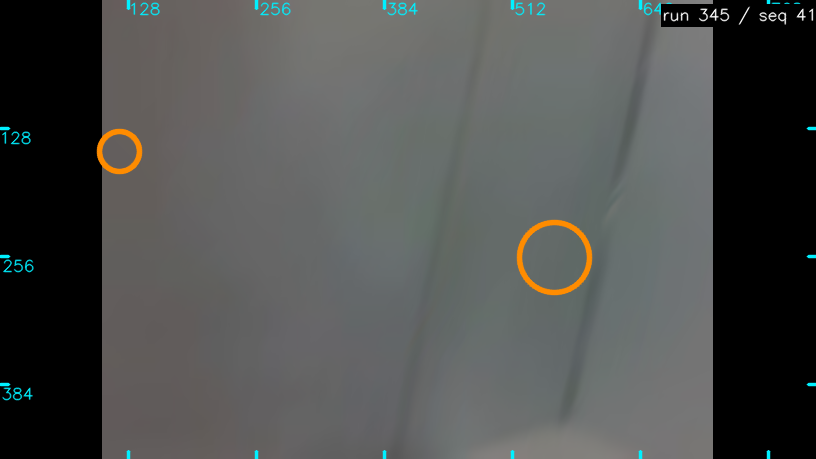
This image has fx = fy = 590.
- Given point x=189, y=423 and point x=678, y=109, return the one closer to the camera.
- Point x=189, y=423
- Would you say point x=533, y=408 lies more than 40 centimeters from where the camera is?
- Yes
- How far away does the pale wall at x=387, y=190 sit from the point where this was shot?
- ~53.4 centimeters
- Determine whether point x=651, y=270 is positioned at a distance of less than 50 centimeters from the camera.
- No
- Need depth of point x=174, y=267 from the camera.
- ~39.9 centimeters
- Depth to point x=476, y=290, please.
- ~67.5 centimeters
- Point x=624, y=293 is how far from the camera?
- ~88.3 centimeters
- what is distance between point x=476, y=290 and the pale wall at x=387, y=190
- ~20.1 centimeters
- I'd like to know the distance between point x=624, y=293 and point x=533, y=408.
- ~21.6 centimeters
